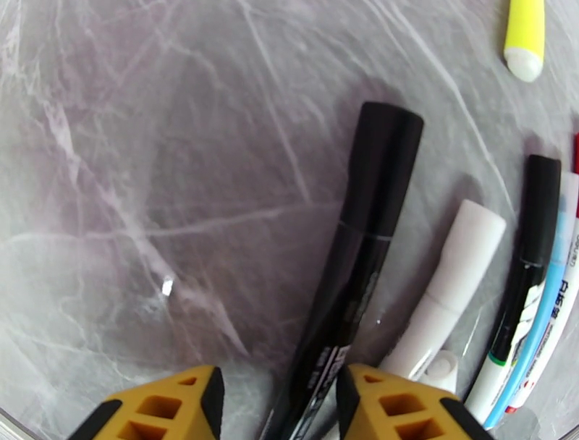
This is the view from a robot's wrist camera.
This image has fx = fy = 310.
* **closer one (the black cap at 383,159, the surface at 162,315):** the black cap at 383,159
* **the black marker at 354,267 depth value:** 7.3 cm
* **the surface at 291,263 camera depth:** 8.5 cm
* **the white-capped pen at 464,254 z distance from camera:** 7.4 cm
